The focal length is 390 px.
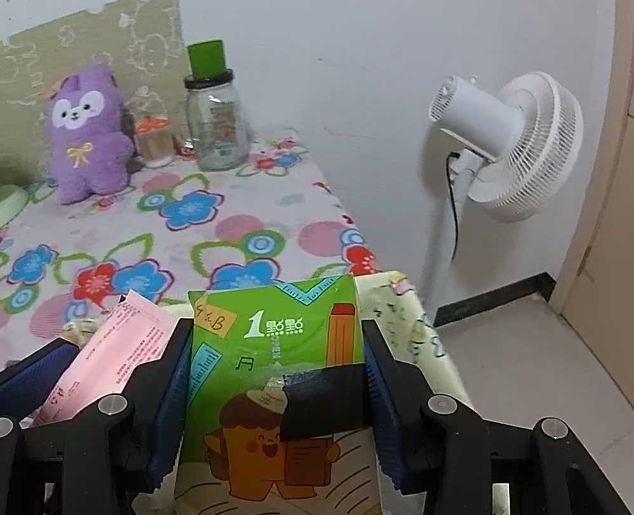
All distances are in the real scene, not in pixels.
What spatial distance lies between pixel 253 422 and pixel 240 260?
0.305 meters

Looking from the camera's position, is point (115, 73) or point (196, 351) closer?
point (196, 351)

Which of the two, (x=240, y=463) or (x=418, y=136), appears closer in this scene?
(x=240, y=463)

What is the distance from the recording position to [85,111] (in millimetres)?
484

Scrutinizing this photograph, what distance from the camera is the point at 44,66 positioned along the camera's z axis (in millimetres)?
489

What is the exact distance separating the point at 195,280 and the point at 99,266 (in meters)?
0.127

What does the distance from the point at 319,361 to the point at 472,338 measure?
1234 millimetres

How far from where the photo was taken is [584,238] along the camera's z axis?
1.031m

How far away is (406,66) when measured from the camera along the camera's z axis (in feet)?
2.219

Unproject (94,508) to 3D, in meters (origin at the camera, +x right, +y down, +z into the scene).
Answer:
(-0.036, 0.044, 0.048)

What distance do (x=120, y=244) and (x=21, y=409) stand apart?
35.3 cm

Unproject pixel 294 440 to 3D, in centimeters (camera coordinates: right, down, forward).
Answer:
(-0.5, 4.5, 8.9)

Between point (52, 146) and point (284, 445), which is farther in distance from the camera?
point (52, 146)

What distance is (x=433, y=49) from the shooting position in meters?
0.667

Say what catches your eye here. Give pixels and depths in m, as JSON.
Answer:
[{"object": "green tissue pack", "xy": [274, 336], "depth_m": 0.105}]

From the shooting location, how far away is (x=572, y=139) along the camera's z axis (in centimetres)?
50.5

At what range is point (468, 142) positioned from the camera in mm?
627

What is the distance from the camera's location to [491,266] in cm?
110.3
